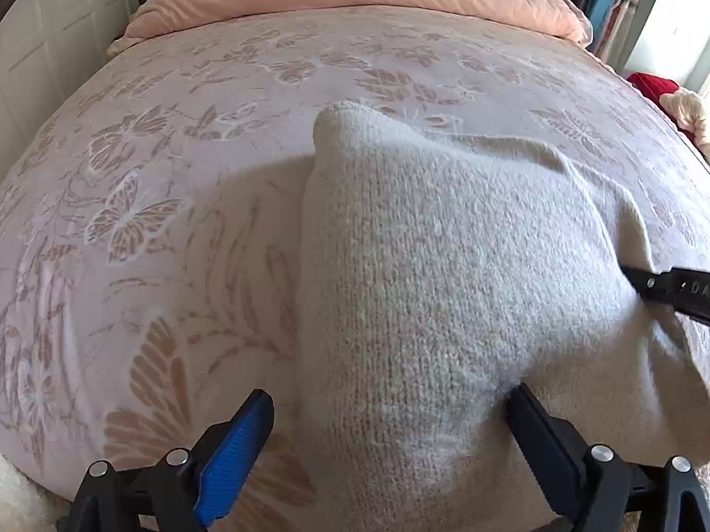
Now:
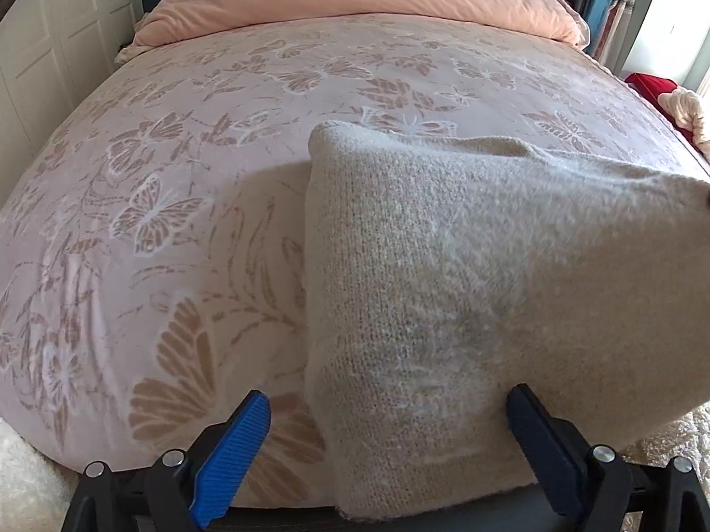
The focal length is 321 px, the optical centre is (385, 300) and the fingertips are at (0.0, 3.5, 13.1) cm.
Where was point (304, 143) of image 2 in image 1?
[302, 133]
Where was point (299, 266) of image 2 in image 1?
[285, 280]
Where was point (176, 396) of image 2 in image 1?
[151, 428]
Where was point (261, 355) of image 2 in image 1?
[242, 385]
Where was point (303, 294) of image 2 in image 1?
[294, 314]
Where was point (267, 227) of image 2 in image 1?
[249, 234]
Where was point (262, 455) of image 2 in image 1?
[247, 496]
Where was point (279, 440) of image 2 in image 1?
[264, 481]
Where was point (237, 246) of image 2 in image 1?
[215, 256]
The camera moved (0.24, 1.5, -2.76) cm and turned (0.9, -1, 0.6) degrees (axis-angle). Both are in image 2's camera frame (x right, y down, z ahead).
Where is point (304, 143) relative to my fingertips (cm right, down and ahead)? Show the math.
Same point in image 1: (302, 133)
Lens distortion: too large to triangulate
Depth: about 28.3 cm
Right of the camera: about -8.1 cm
Down from the camera: about -15.6 cm
Offset = (right, down, depth) - fingertips = (-8.1, -15.6, 28.3) - (0.0, 3.5, 13.1) = (-8.1, -19.1, 15.2) cm
Would closing now pinch that exact spot? no
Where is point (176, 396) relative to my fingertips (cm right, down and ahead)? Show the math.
Same point in image 1: (151, 428)
Lens distortion: too large to triangulate
Depth: about 16.0 cm
Right of the camera: about -12.9 cm
Down from the camera: about 5.9 cm
Offset = (right, down, depth) - fingertips = (-12.9, 5.9, 16.0) - (0.0, 3.5, 13.1) = (-12.9, 2.4, 2.9) cm
Would closing now pinch that exact spot? no
